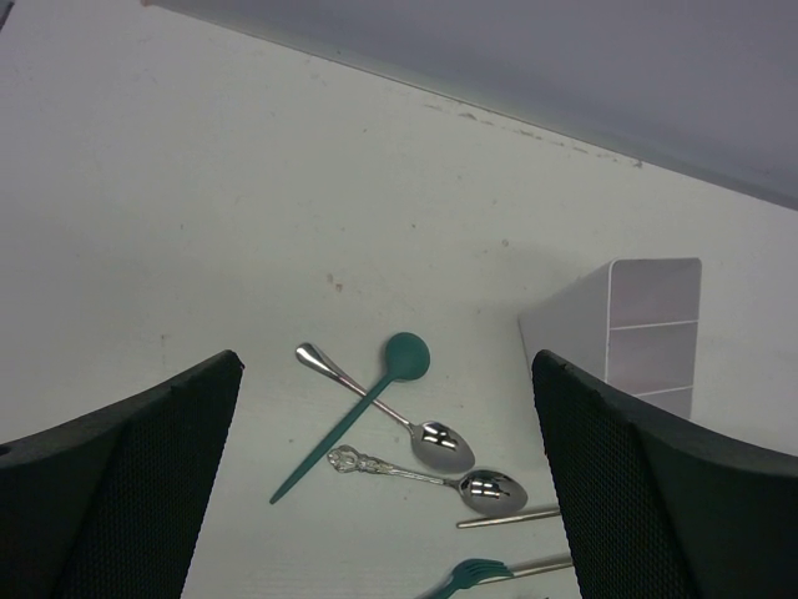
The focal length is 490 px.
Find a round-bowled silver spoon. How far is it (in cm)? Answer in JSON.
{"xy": [491, 493], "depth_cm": 39.4}
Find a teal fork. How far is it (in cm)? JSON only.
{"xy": [469, 573], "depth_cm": 37.8}
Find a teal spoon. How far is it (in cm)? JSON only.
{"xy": [405, 356], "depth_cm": 41.2}
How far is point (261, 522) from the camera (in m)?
0.349
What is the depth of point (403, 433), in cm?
40.1
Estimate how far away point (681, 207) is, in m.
0.600
